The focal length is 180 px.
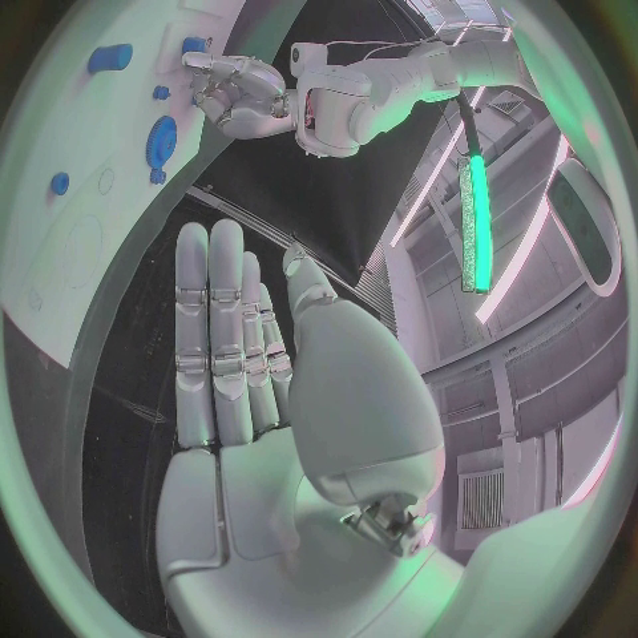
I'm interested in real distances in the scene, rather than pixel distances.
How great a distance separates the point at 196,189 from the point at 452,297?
10.176ft

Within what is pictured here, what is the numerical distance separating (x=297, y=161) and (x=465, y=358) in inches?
79.90

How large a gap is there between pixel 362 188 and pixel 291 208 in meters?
0.512

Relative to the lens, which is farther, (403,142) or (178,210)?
(403,142)

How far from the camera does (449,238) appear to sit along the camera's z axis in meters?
1.914

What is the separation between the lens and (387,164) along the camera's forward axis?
40.69 inches

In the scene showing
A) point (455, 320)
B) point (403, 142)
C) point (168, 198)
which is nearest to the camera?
point (168, 198)

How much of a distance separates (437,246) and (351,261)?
215.4 cm

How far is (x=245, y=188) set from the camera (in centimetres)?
93.1

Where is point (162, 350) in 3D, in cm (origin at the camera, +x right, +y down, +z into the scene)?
(-63.7, 10.8, 59.7)

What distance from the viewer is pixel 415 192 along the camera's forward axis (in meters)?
2.580

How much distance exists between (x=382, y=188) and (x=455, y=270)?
203.4 centimetres

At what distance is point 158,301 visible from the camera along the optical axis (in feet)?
2.006

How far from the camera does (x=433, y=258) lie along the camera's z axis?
2506 mm

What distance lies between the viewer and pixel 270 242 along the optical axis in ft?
3.090

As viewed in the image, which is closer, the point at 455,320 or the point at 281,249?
the point at 281,249

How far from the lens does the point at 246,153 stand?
2.729ft

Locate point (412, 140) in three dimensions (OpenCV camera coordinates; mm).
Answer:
(728, -1045, 941)

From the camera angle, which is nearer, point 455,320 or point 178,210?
point 178,210

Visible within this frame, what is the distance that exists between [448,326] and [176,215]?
9.952 feet

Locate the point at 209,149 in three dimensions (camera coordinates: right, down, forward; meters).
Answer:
(-0.268, -0.350, 0.338)

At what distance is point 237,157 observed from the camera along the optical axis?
830mm

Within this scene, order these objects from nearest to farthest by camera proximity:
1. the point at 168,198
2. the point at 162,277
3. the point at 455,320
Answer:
the point at 168,198, the point at 162,277, the point at 455,320
